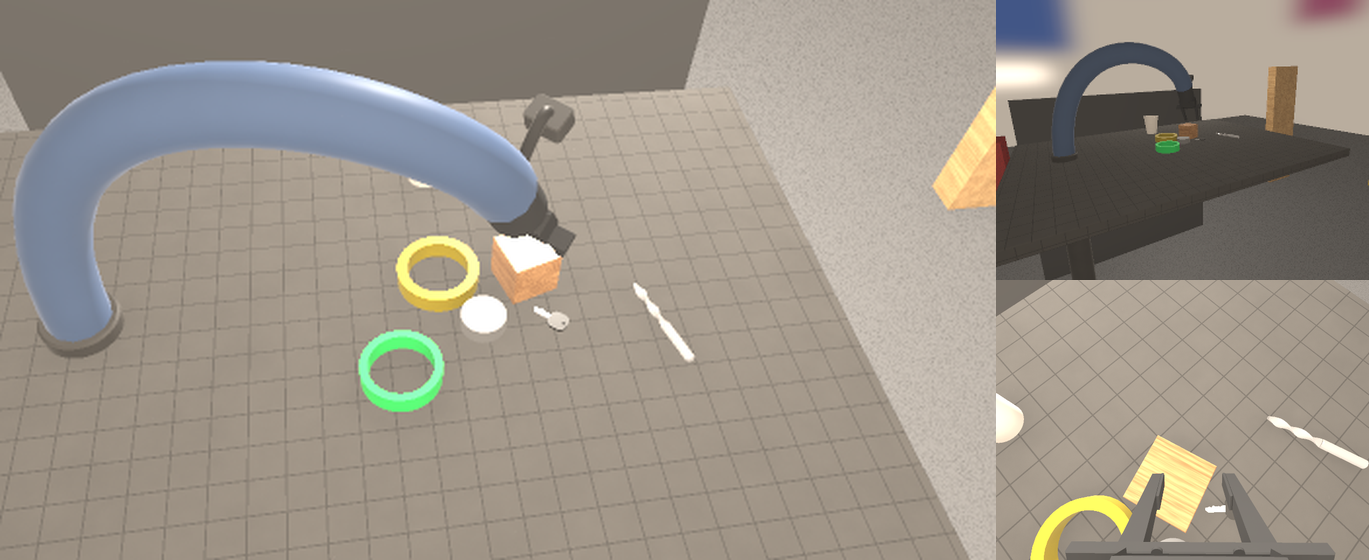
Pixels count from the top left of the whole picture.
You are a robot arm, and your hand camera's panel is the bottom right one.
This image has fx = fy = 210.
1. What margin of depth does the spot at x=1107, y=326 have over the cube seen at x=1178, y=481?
114 mm
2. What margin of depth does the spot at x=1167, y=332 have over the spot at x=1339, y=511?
60 mm
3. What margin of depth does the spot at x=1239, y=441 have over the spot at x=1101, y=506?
45 mm
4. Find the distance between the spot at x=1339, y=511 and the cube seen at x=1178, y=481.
197 mm
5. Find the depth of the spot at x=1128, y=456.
249 mm
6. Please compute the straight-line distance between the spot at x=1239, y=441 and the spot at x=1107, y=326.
243 mm
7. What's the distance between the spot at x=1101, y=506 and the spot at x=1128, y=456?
60 mm
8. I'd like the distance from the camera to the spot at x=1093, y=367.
280 mm
